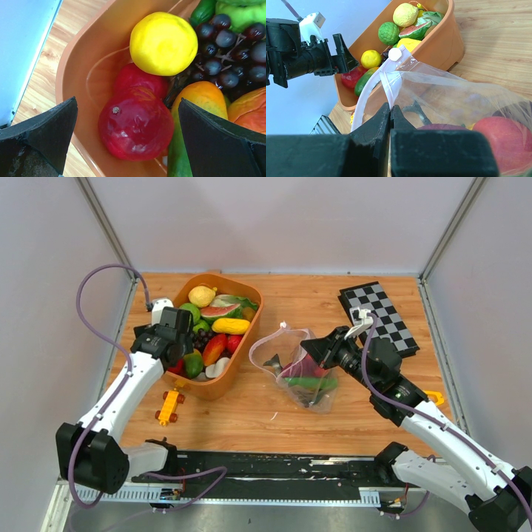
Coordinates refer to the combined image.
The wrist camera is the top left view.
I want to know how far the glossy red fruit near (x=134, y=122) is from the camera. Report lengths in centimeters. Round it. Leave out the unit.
15
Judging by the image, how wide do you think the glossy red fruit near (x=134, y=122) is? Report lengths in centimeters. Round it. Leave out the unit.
7
